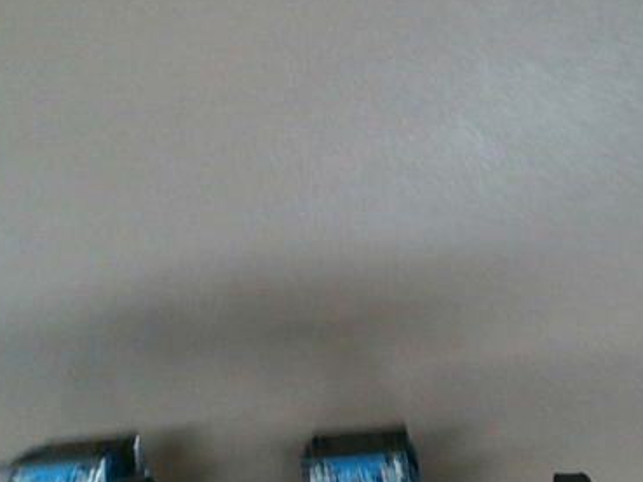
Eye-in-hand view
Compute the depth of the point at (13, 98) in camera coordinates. 0.236 meters
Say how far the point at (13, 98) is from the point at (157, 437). 0.124 meters
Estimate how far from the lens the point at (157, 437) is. 0.237 meters
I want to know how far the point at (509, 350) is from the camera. 0.220 meters
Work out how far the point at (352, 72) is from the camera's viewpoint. 0.221 meters
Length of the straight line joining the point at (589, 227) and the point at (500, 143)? 0.040 meters
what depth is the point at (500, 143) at 0.216 meters
